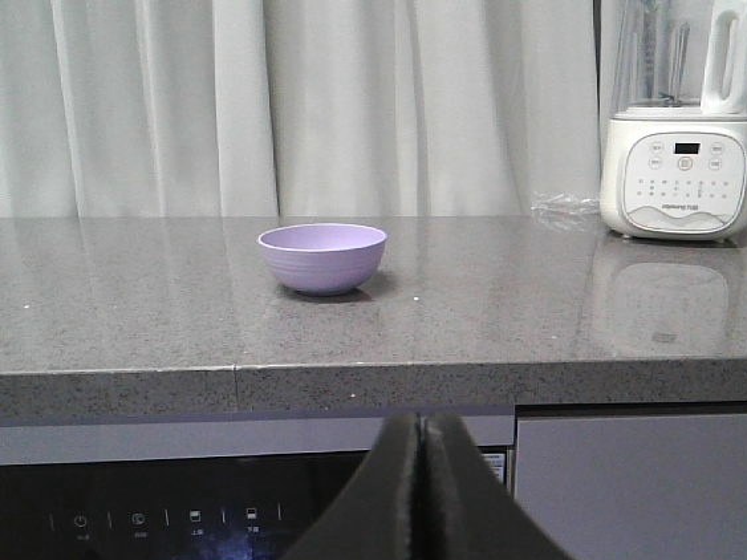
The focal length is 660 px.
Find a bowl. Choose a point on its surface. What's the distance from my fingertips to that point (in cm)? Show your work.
Where the fingertips would meet: at (425, 462), depth ≈ 12.0 cm
Bowl: at (320, 259), depth ≈ 63.8 cm
Ahead = object depth − fingertip depth = 63.8 − 12.0 = 51.8 cm
Right of the fingertips ≈ -10.1 cm
Down from the fingertips ≈ -6.7 cm
Straight-line distance = √(ahead² + right² + down²) = √(51.8² + (-10.1)² + (-6.7)²) = 53.2 cm
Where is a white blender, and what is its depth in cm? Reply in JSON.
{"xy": [685, 126], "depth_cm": 86.2}
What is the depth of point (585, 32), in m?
1.071
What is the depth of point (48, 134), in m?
1.070
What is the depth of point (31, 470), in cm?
54.7
